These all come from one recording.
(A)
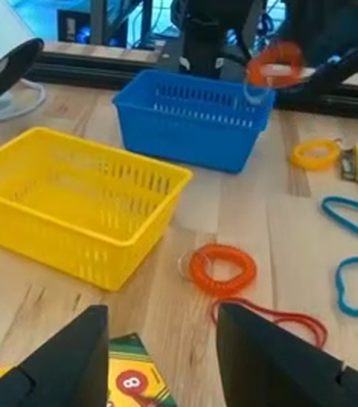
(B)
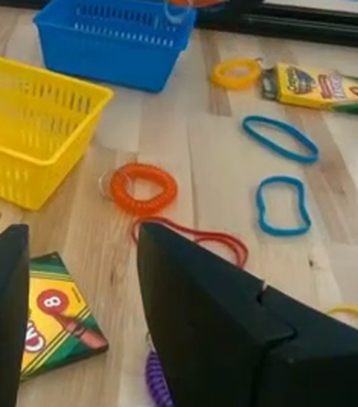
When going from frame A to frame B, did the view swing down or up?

down

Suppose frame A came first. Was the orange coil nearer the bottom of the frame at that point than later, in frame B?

yes

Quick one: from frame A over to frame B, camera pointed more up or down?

down

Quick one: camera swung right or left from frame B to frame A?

left

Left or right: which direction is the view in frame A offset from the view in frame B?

left

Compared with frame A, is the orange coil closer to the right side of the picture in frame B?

no

